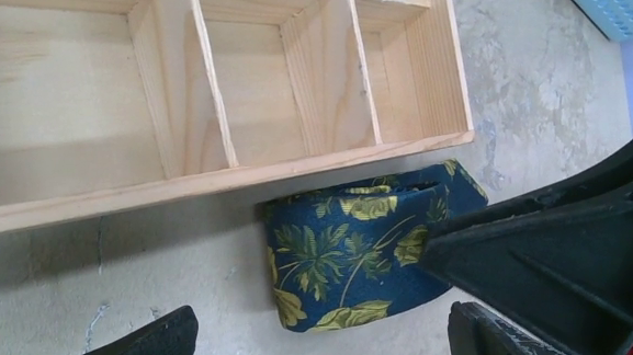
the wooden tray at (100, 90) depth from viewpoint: 0.184 meters
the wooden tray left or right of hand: left
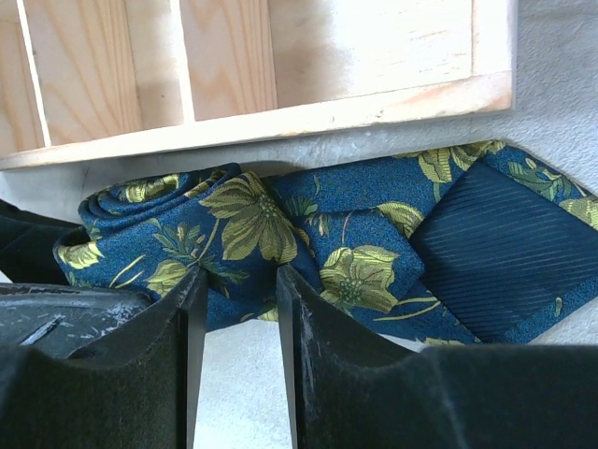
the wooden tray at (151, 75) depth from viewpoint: 0.193 meters
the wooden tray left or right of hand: left
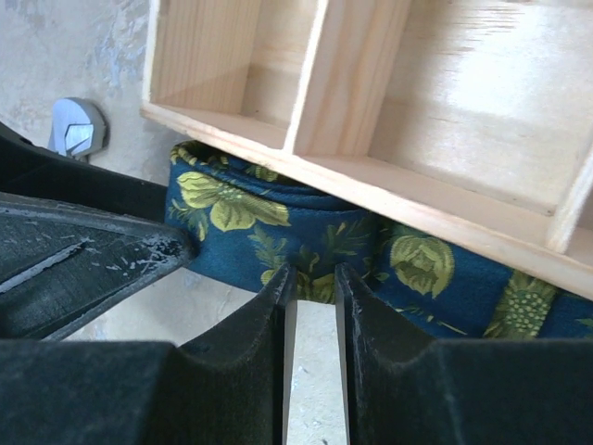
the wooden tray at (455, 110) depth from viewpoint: 0.144 meters
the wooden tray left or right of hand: right
